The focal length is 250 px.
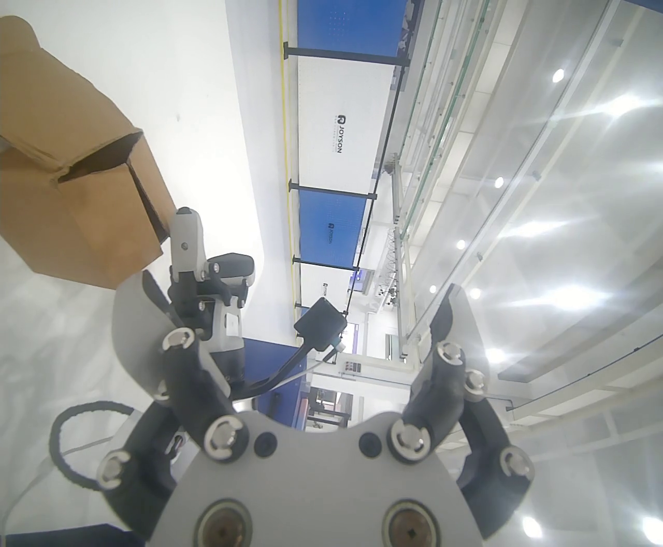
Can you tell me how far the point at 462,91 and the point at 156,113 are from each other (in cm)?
586.2

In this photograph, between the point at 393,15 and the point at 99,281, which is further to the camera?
the point at 393,15

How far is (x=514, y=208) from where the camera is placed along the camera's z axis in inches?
160.08

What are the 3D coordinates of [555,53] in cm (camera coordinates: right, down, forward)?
(336.8, -317.3, 311.9)

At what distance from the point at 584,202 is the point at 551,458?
4.860 metres

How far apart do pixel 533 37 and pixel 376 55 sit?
11.483ft

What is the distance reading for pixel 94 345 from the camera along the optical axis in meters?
0.235

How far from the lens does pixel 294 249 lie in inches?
166.61

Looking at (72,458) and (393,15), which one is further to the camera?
(393,15)

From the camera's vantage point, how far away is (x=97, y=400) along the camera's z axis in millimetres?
243

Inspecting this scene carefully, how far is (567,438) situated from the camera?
13.964 feet

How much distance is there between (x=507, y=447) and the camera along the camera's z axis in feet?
0.220

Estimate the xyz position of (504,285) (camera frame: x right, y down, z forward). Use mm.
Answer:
(3752, 261, 4974)

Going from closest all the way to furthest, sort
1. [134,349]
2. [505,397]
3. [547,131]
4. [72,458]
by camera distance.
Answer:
[134,349] → [72,458] → [547,131] → [505,397]

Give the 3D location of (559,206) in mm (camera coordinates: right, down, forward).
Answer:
(3754, -1046, 3705)

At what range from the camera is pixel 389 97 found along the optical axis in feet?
7.980

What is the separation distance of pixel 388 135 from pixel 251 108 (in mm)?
1523

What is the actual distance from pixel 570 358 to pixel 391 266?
164.06 inches

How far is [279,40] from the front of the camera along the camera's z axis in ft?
7.107

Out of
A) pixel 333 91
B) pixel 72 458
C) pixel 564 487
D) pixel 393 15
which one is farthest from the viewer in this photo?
pixel 564 487

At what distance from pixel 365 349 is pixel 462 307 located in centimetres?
699.3

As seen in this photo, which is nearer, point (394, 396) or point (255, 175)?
point (255, 175)

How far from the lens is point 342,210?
3.485 metres
